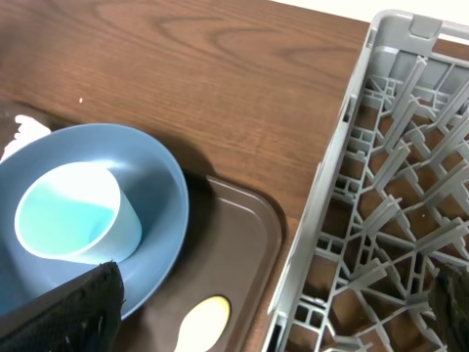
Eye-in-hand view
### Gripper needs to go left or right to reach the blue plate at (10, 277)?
left

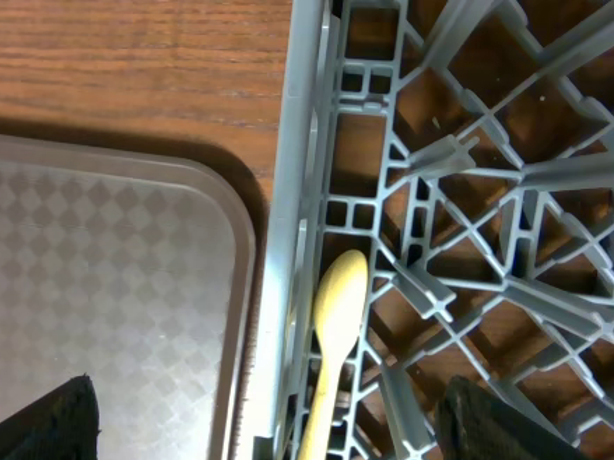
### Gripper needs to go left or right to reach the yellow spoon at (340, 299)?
right

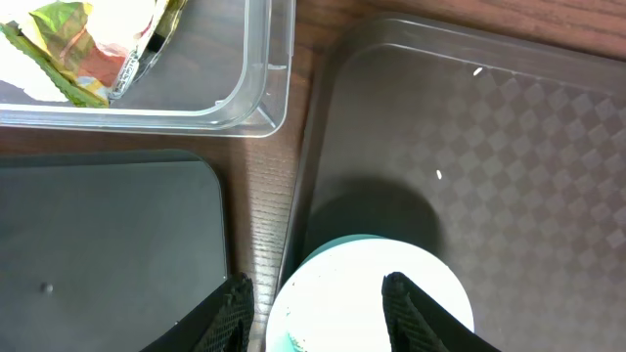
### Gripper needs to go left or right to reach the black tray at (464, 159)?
right

